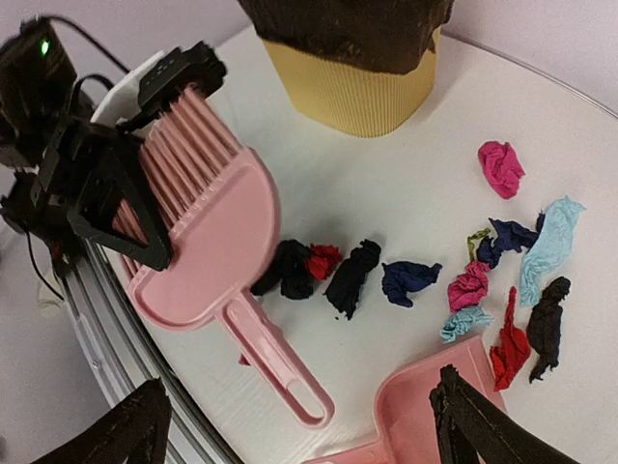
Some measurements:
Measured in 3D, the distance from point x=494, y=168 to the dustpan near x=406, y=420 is 29.9 centimeters.
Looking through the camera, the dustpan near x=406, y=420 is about 26.6 centimeters away.
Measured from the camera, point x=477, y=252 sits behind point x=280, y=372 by 16.0 centimeters.
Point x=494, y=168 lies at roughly 35.0 centimeters from the camera.
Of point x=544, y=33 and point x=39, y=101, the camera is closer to point x=39, y=101.
